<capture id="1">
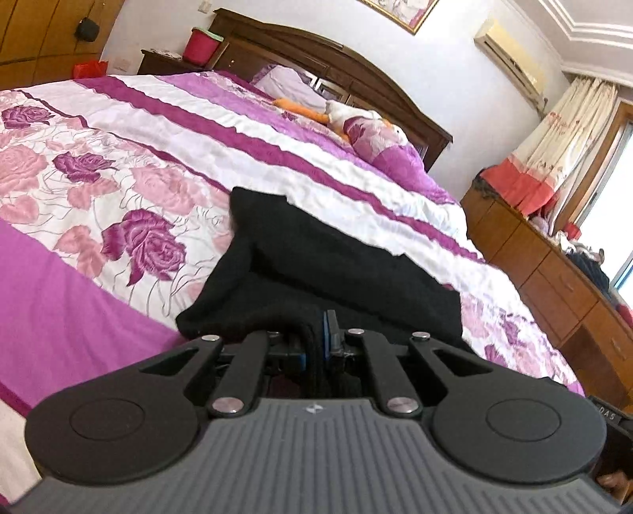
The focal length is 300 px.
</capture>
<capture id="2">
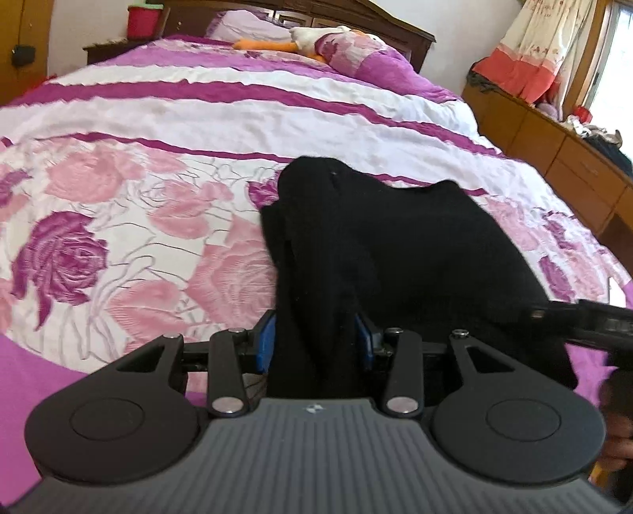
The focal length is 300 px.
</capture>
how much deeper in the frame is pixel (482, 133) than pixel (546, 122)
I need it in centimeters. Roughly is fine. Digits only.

58

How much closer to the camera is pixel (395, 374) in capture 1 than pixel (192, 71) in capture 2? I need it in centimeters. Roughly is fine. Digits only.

59

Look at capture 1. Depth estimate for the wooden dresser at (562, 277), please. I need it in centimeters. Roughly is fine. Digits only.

137

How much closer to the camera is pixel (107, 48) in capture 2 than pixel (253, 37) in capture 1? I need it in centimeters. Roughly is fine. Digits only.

59

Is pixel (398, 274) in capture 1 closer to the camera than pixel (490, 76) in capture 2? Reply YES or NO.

YES

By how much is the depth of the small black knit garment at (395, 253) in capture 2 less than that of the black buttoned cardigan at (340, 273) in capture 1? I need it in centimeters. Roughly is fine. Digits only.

18

